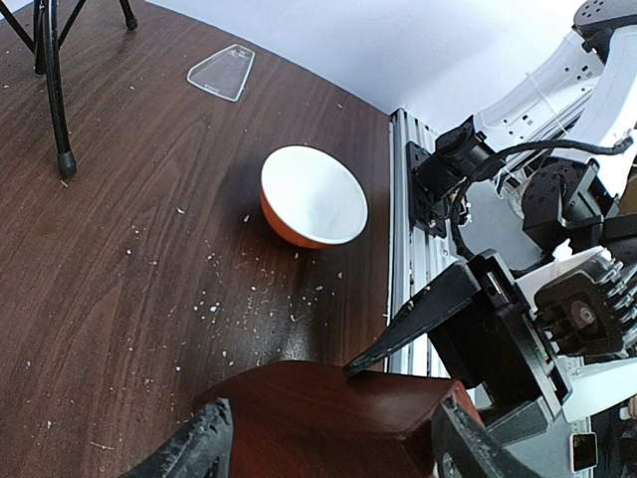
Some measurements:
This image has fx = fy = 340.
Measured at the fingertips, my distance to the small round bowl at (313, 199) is 0.297 meters.
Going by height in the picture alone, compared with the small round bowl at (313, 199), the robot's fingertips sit lower.
